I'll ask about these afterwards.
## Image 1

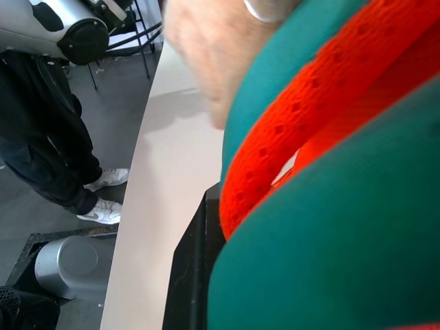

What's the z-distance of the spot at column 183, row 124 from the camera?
405 mm
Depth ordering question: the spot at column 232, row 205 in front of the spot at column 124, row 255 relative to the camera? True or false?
True
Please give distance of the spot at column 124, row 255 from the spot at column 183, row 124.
204 mm
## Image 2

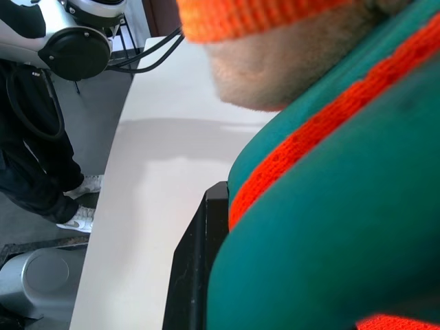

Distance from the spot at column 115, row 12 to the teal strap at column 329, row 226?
302 mm
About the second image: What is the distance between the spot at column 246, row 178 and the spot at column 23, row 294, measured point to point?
394 mm
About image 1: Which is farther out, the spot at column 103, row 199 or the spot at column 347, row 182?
The spot at column 103, row 199
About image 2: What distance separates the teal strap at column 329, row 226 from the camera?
48 mm
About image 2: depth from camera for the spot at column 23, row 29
260 mm
